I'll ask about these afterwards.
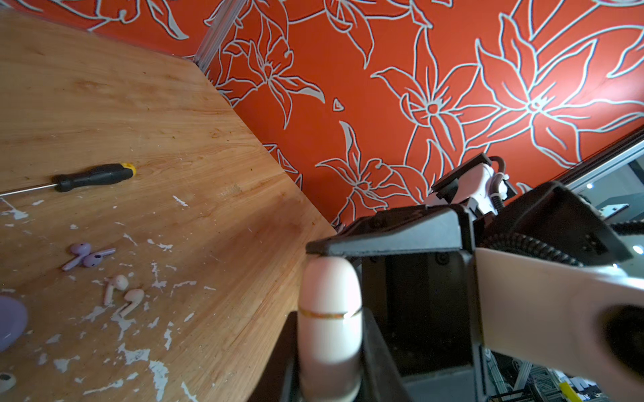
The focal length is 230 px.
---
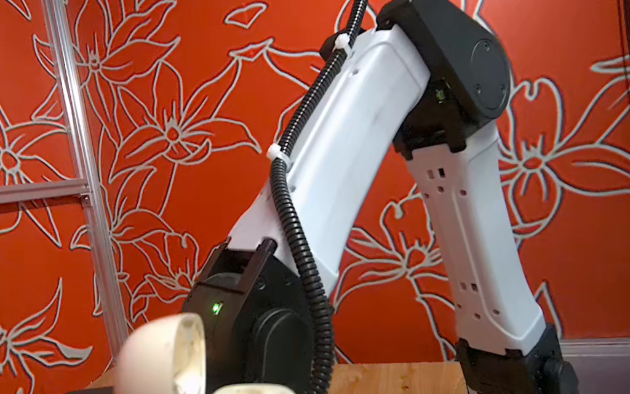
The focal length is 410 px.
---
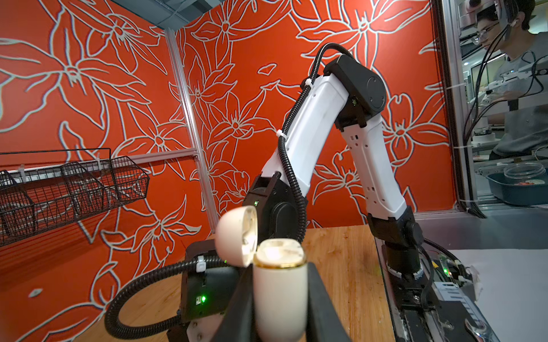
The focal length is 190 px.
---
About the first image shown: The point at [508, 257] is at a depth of 11 centimeters.
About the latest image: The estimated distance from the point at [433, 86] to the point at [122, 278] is 114 centimeters.
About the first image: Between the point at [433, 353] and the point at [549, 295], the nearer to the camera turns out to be the point at [549, 295].
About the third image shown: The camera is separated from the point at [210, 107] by 92 centimeters.
